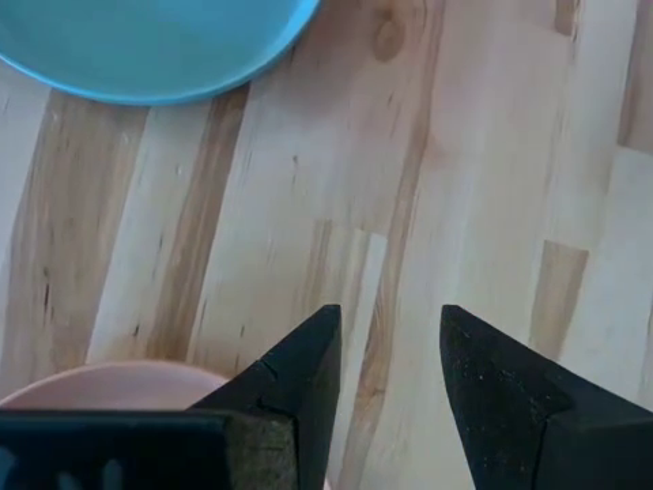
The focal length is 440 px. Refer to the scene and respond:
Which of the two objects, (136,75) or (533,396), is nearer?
(533,396)

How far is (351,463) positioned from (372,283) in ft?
0.311

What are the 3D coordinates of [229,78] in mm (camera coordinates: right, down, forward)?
(-47, -80, 216)

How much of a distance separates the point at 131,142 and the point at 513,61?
216 millimetres

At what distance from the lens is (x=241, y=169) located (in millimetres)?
227

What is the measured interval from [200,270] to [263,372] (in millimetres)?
161

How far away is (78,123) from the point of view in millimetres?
217

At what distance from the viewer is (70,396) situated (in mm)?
204

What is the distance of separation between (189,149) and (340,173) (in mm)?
77

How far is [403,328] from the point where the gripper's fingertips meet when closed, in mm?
133

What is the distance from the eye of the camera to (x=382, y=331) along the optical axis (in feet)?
0.771

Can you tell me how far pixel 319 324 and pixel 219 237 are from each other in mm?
144

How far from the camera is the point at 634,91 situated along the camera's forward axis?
266 millimetres

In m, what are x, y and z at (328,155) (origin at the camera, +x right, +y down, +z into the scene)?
(0.001, -0.047, 0.235)

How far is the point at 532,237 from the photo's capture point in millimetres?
251

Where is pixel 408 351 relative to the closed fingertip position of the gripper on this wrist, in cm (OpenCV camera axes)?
(2.7, 3.8, 12.8)

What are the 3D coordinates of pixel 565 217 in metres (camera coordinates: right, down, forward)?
(0.143, -0.017, 0.255)

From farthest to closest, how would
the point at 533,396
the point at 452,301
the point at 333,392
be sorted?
1. the point at 452,301
2. the point at 333,392
3. the point at 533,396

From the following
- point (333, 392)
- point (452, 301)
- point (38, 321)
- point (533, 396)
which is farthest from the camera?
point (452, 301)

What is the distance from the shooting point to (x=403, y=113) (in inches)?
9.53

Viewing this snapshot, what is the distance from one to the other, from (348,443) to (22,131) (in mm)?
219

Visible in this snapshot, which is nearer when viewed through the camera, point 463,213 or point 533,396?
point 533,396

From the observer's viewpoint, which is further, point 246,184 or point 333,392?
point 246,184

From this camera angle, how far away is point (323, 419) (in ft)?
0.251

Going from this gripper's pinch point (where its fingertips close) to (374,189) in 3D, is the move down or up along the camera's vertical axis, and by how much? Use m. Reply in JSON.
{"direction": "up", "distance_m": 0.050}

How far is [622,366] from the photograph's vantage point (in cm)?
25.7

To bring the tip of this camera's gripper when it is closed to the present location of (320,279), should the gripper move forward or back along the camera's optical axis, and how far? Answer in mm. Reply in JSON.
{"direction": "forward", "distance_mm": 123}
